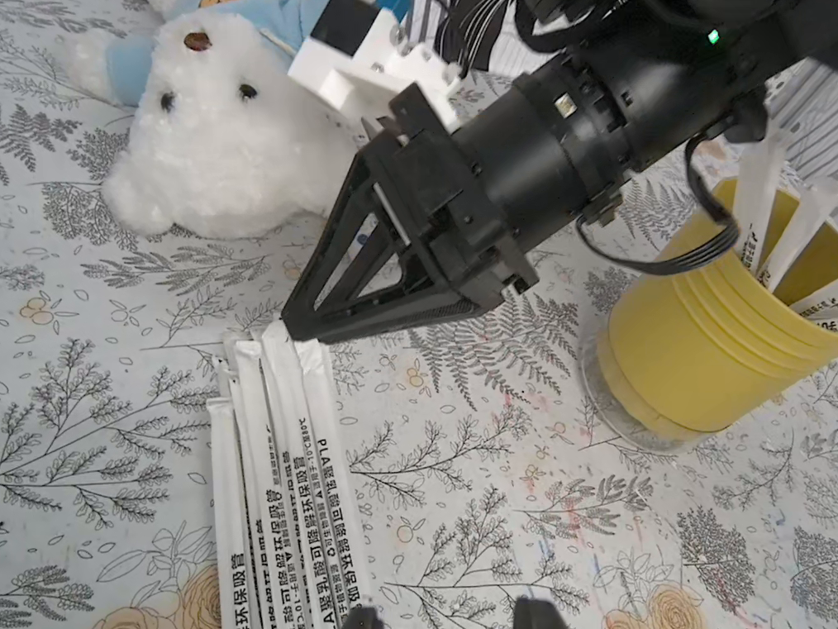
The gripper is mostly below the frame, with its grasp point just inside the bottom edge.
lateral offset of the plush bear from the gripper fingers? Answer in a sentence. The sideways correction needed to align the end effector with the plush bear is 0.117 m left.
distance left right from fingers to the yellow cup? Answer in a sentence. Lining my fingers up with the yellow cup takes a sideways move of 0.143 m right.
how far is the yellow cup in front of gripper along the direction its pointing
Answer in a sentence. The axial distance from the jaws to the yellow cup is 0.207 m.
